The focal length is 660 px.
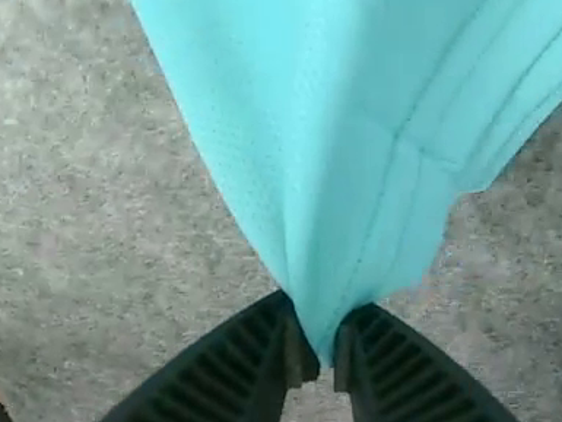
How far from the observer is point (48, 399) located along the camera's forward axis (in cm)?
22.1

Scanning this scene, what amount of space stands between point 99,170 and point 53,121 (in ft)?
0.055

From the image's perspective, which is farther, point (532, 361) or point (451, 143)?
point (532, 361)

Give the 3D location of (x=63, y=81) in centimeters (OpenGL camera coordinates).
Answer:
(-5.5, 3.3, -17.6)

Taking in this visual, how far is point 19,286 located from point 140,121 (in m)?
0.066

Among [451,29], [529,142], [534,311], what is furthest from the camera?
[534,311]

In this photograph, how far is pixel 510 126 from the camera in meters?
0.151

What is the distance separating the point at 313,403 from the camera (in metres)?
0.212

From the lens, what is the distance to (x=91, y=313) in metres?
0.206

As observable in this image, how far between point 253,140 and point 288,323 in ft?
0.149

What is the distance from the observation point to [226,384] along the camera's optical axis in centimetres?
10.4

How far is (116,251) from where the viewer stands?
0.196 meters

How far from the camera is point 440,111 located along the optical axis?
0.148m

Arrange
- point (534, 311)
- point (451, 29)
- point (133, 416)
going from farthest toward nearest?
point (534, 311)
point (451, 29)
point (133, 416)

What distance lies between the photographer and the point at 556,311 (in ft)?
0.615

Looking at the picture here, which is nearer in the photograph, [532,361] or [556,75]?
[556,75]

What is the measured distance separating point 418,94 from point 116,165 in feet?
0.279

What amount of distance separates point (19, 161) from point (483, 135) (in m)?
0.123

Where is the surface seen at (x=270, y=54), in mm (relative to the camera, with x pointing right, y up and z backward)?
(-2, 33, -140)

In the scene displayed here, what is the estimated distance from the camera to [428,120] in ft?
0.486

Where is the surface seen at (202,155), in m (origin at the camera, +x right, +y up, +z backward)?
(-0.021, 0.015, -0.177)

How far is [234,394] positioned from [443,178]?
0.078 metres

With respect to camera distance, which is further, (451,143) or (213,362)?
(451,143)
